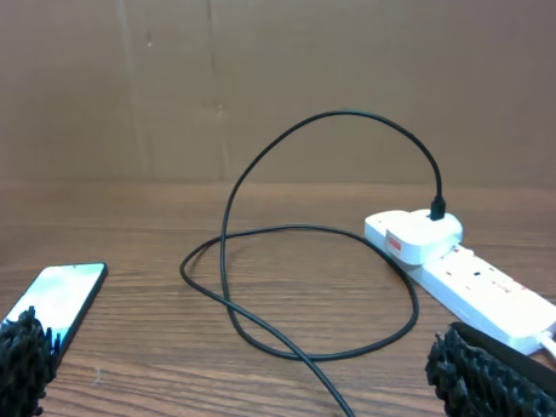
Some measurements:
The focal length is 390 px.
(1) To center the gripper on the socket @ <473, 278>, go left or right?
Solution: right
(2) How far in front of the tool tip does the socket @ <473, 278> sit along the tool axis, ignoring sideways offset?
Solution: about 21.9 cm
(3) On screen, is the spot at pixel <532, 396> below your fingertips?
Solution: yes
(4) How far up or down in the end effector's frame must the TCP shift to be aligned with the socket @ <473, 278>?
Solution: down by 14.0 cm
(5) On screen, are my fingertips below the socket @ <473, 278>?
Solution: yes
